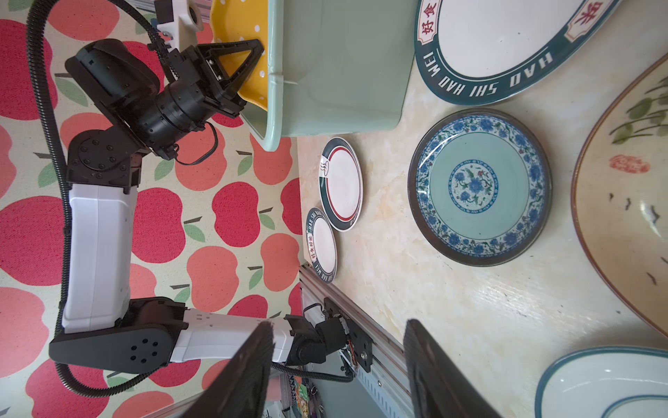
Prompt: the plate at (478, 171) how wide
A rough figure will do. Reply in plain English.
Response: 0.15 meters wide.

